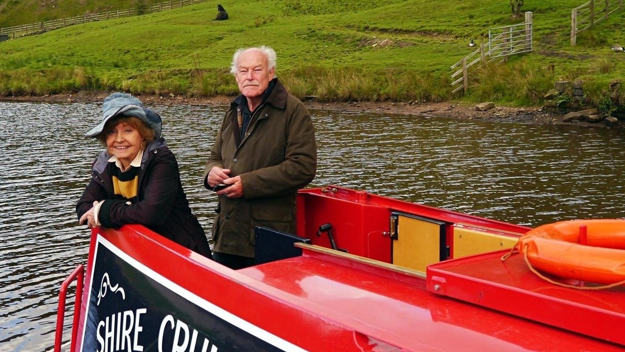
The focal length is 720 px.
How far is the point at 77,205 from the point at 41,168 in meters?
13.5

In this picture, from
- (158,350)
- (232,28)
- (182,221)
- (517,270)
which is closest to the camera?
(517,270)

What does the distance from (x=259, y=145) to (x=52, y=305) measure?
4686mm

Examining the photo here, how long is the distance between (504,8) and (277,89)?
38147mm

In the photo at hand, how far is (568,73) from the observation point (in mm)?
25116

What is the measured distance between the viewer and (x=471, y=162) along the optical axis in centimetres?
1679

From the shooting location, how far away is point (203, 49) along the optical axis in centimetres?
4593

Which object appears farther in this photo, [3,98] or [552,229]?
[3,98]

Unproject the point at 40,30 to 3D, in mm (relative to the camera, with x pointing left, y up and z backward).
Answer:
(29311, 15675, -77746)

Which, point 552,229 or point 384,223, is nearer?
point 552,229

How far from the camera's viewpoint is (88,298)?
16.3 feet

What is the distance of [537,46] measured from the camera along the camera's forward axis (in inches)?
1210

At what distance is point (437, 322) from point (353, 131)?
19.8 metres

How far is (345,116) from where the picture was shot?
26521 mm

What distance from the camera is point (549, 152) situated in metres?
18.0

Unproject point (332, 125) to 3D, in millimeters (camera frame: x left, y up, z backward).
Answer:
(-667, 1670, -24131)

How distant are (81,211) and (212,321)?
1.77 metres

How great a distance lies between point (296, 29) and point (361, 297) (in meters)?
44.8

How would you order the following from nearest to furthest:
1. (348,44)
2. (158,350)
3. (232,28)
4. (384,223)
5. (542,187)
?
(158,350)
(384,223)
(542,187)
(348,44)
(232,28)

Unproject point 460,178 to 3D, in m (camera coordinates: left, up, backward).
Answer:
(-3.08, -0.05, -15.05)

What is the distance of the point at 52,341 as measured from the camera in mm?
7420

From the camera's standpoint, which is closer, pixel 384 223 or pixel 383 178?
pixel 384 223

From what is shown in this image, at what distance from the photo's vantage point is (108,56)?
158 ft
